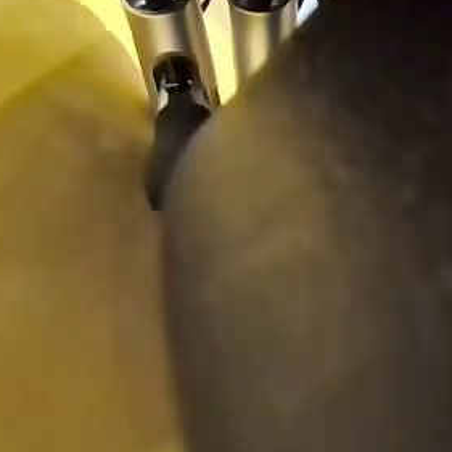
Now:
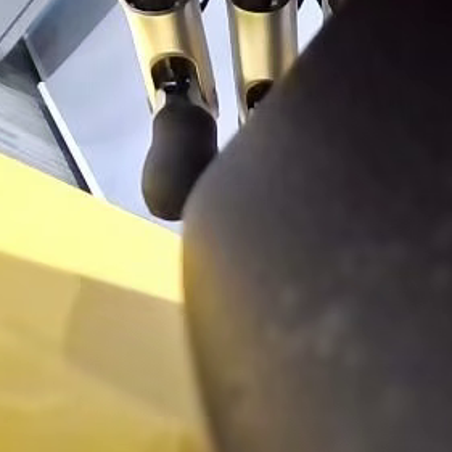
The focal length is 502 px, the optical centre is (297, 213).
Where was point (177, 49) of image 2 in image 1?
on the gripper
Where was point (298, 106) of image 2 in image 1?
on the gripper
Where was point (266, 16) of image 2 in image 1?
on the gripper
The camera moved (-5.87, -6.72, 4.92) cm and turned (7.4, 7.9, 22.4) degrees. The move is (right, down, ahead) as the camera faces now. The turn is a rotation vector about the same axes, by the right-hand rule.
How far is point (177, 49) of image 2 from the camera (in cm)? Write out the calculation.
In image 1: it moves with the camera, so can't triangulate
Depth by eye ≈ 13.3 cm
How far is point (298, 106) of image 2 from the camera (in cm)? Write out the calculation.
In image 1: it moves with the camera, so can't triangulate
Depth by eye ≈ 6.2 cm
